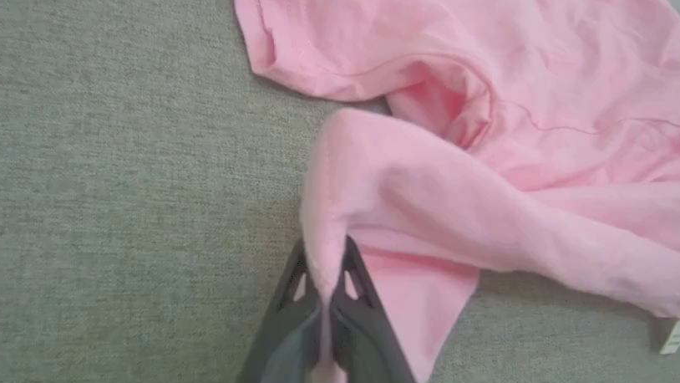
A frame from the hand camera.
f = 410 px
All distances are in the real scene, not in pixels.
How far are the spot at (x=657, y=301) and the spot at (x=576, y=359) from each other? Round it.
Roughly 5cm.
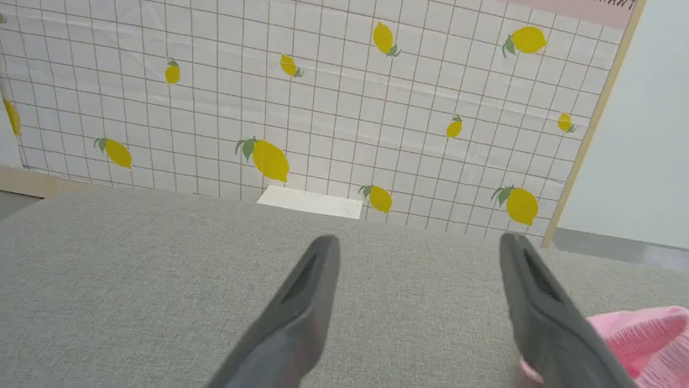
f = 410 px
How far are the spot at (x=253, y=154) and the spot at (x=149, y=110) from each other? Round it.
Roughly 23cm.
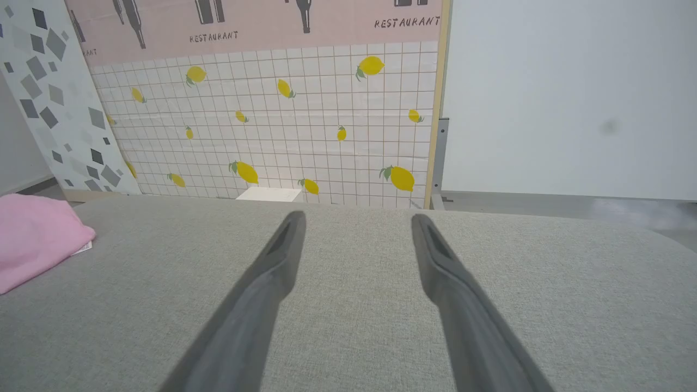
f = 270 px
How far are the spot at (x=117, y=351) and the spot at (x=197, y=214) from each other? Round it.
Roughly 24cm.
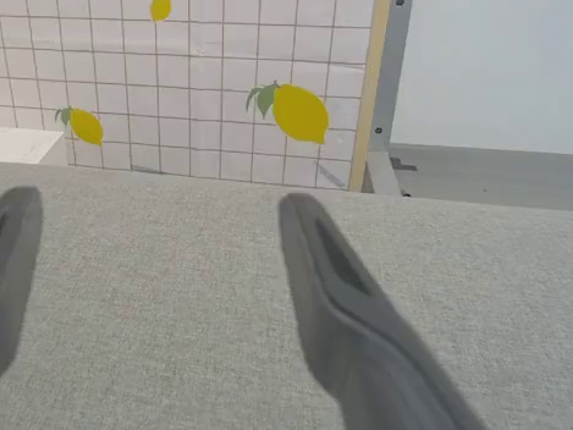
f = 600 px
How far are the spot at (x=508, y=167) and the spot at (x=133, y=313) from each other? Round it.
Roughly 93cm.
